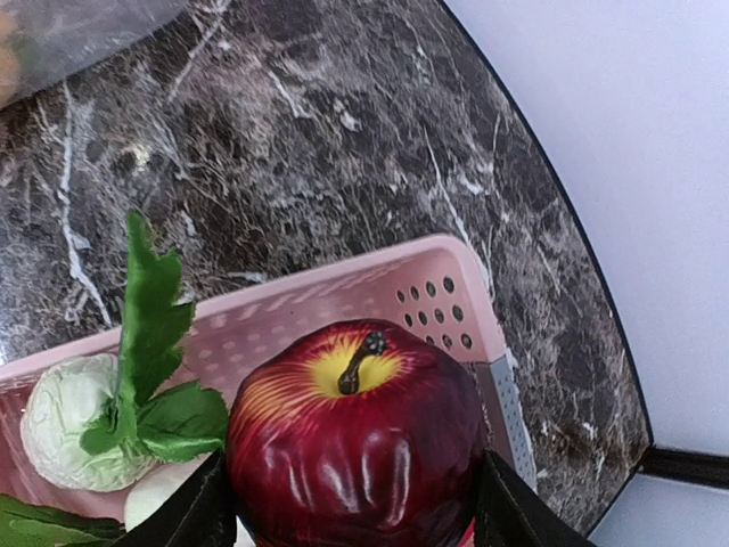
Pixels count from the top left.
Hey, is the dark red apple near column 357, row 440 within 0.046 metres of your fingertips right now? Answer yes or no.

Yes.

